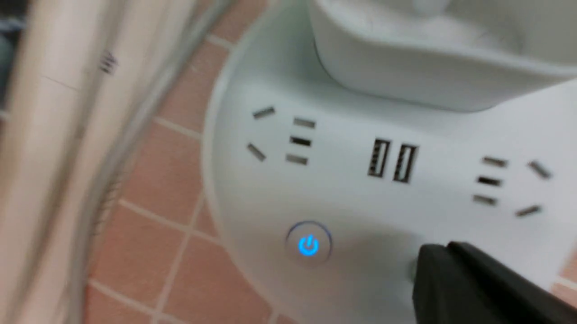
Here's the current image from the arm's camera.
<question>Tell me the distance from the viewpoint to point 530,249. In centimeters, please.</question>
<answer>13.5</answer>
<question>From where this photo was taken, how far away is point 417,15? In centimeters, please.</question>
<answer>14.0</answer>
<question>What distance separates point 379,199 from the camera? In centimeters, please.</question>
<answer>13.7</answer>
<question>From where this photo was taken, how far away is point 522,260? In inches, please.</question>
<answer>5.3</answer>
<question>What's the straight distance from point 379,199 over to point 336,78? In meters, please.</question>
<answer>0.042</answer>
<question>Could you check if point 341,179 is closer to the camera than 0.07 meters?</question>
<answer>no</answer>
